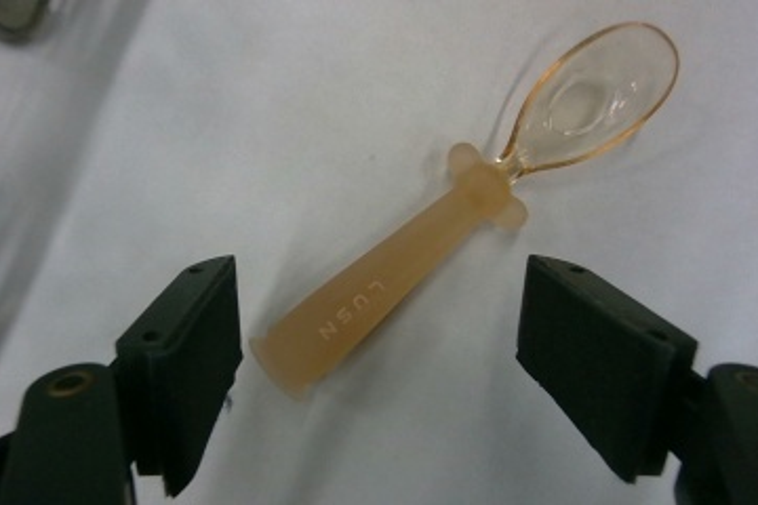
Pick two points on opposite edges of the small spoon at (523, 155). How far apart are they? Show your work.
Actual size ≈ 14.5 cm
Edges: (265, 371), (666, 37)
Size in pixels = √((666 − 265)² + (371 − 37)²) = 522 px
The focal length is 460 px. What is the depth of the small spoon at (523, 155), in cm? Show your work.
Depth = focal length × actual size / size in pixels = 460 × 14.5 / 522 = 12.8 cm
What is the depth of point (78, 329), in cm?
12.9
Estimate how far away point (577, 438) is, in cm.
12.9
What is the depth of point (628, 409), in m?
0.069
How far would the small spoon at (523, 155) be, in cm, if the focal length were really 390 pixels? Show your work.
Depth = focal length × actual size / size in pixels = 390 × 14.5 / 522 = 10.8 cm
